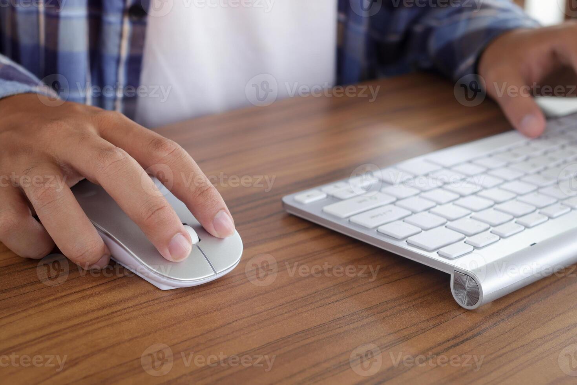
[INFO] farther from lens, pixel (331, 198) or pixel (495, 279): Pixel (331, 198)
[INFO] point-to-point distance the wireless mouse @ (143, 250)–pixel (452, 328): 16cm
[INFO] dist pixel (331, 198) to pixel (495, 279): 12cm
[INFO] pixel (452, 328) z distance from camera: 38cm
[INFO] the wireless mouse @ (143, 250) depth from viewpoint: 41cm
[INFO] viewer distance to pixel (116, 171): 41cm
